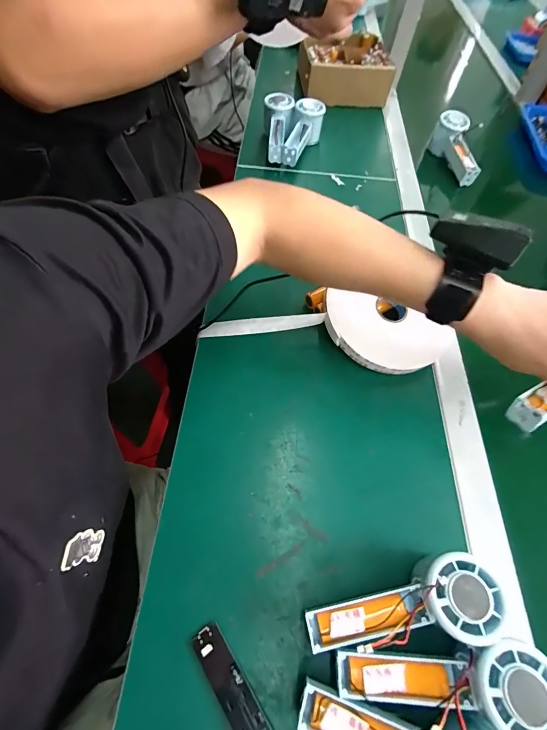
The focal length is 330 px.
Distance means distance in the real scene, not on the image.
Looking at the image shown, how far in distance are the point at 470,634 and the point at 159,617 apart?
0.243m

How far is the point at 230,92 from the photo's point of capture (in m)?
1.103

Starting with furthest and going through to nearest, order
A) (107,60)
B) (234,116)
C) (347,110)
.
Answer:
1. (234,116)
2. (347,110)
3. (107,60)

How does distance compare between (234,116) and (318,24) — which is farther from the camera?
(234,116)

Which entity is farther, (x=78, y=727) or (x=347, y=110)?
(x=347, y=110)

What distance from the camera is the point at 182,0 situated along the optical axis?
255 millimetres

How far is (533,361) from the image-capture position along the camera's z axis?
0.291 m

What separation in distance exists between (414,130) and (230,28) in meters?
2.166

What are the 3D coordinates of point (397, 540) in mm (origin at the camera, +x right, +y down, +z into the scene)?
(119, 168, 321)

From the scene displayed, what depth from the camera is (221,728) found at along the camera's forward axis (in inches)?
10.10

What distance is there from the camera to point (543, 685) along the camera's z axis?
224 mm

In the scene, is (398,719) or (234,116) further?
(234,116)

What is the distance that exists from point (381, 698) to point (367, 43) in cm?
111.9

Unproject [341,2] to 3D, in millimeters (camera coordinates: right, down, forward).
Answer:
(62, -329, 303)

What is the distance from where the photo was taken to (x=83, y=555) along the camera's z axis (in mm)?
220

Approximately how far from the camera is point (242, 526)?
32.3 cm

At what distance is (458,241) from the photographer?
27.7cm

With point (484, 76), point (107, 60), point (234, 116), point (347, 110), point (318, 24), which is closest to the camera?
point (107, 60)

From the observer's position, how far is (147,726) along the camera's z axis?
25.4 centimetres

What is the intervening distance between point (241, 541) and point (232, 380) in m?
0.172

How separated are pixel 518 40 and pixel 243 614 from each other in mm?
1597

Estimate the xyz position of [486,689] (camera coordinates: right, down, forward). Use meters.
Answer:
(0.144, 0.220, 0.226)

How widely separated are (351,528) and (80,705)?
345mm
